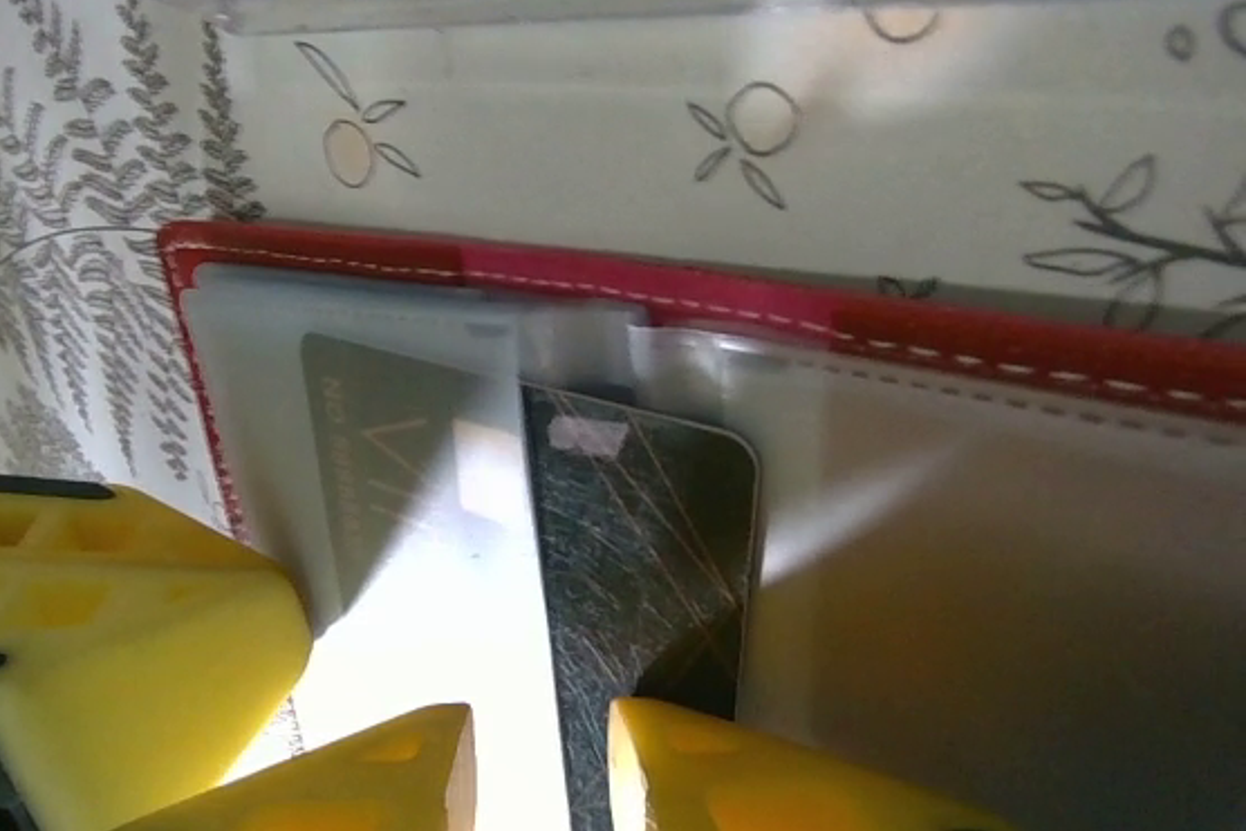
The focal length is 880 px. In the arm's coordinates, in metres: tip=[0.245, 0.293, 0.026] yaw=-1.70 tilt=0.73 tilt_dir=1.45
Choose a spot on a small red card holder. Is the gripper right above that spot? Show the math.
Small red card holder: at (776, 305)
Spot straight below the gripper: (596, 697)
Gap right in the picture ≈ 0.015 m
Gap up in the picture ≈ 0.048 m
Picture right, in the arm's axes = (cos(yaw), sin(yaw)) = (cos(-1.70), sin(-1.70)) = (-0.129, -0.992)
Picture up, in the arm's axes = (-sin(yaw), cos(yaw)) = (0.992, -0.129)
Move = gap right × picture right + gap up × picture up = 0.015 × (-0.129, -0.992) + 0.048 × (0.992, -0.129) = (0.046, -0.021) m
Target = tip + move = (0.245, 0.293) + (0.046, -0.021) = (0.291, 0.272) m
Distance to move = √(0.046² + (-0.021)²) = 0.051 m
Lined up (within 0.02 m)? 0.051 ≥ 0.02, so no
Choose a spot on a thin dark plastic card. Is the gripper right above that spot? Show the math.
Thin dark plastic card: at (653, 511)
Spot straight below the gripper: (596, 697)
Gap right in the picture ≈ 0.006 m
Gap up in the picture ≈ 0.026 m
Picture right, in the arm's axes = (cos(yaw), sin(yaw)) = (cos(-1.70), sin(-1.70)) = (-0.129, -0.992)
Picture up, in the arm's axes = (-sin(yaw), cos(yaw)) = (0.992, -0.129)
Move = gap right × picture right + gap up × picture up = 0.006 × (-0.129, -0.992) + 0.026 × (0.992, -0.129) = (0.025, -0.009) m
Target = tip + move = (0.245, 0.293) + (0.025, -0.009) = (0.270, 0.284) m
Distance to move = √(0.025² + (-0.009)²) = 0.027 m
Lined up (within 0.02 m)? 0.027 ≥ 0.02, so no
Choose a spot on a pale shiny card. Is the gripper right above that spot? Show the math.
Pale shiny card: at (400, 460)
Spot straight below the gripper: (596, 697)
Gap right in the picture ≈ -0.029 m
Gap up in the picture ≈ 0.021 m
Picture right, in the arm's axes = (cos(yaw), sin(yaw)) = (cos(-1.70), sin(-1.70)) = (-0.129, -0.992)
Picture up, in the arm's axes = (-sin(yaw), cos(yaw)) = (0.992, -0.129)
Move = gap right × picture right + gap up × picture up = -0.029 × (-0.129, -0.992) + 0.021 × (0.992, -0.129) = (0.025, 0.026) m
Target = tip + move = (0.245, 0.293) + (0.025, 0.026) = (0.270, 0.319) m
Distance to move = √(0.025² + 0.026²) = 0.036 m
Lined up (within 0.02 m)? 0.036 ≥ 0.02, so no
